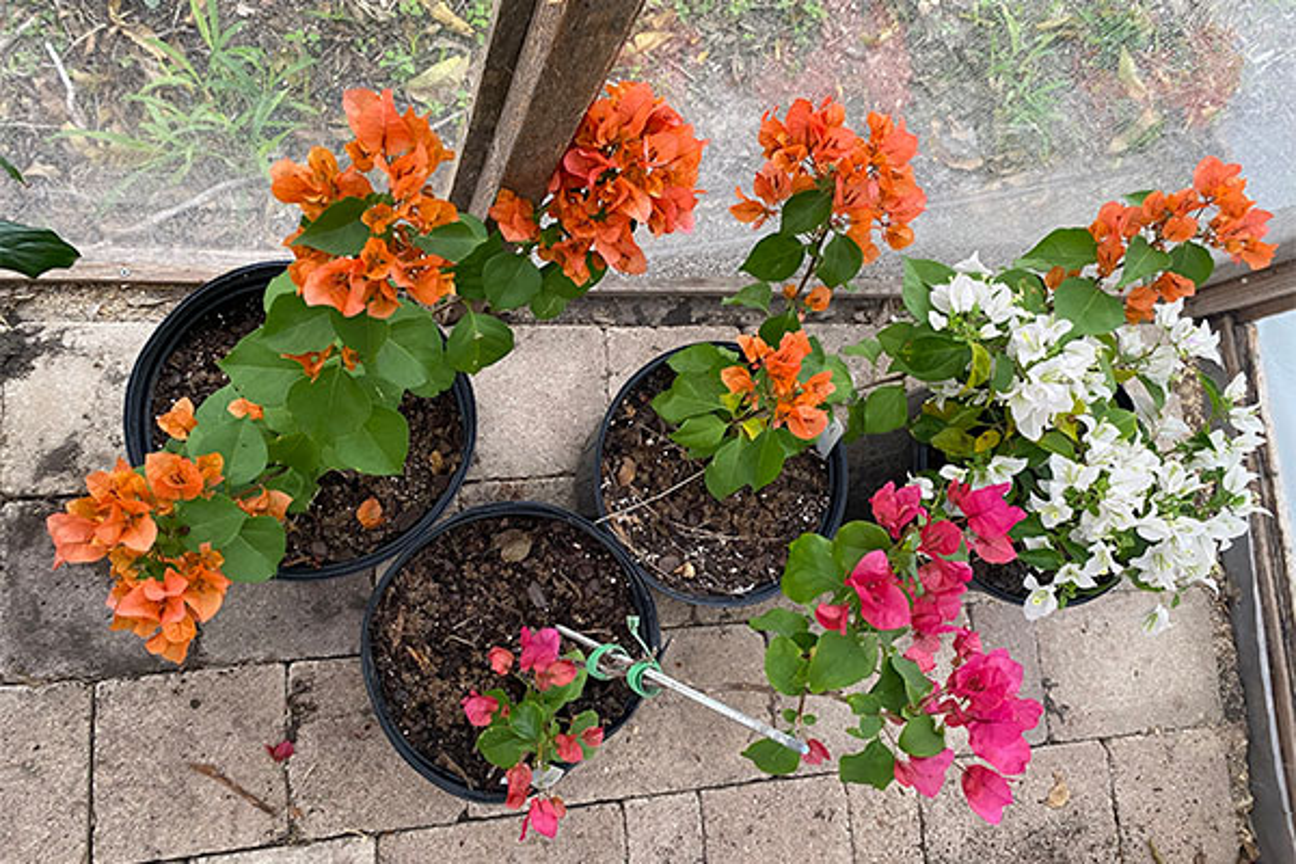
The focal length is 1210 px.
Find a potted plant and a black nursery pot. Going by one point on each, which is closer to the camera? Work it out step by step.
Potted plant: at (353, 351), depth ≈ 78.0 cm
Black nursery pot: at (236, 297), depth ≈ 106.3 cm
Comparison: 78.0 < 106.3
Answer: potted plant
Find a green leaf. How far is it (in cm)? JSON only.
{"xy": [260, 370], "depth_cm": 80.1}
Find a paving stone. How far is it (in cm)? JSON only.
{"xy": [683, 724], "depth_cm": 123.9}
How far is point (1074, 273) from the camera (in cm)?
101.4
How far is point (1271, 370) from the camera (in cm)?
135.0
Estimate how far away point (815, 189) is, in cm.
89.6
